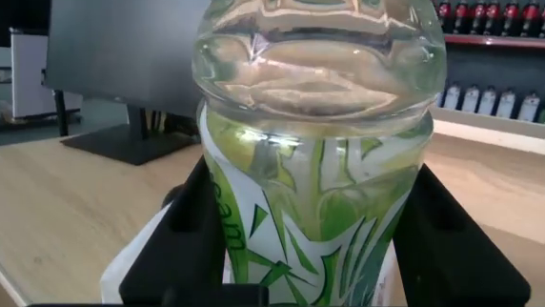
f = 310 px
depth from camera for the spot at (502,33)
57.6 inches
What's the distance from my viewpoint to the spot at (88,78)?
30.6 inches
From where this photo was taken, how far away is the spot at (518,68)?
59.3 inches
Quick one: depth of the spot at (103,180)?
23.0 inches
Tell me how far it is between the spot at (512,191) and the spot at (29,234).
27.7 inches
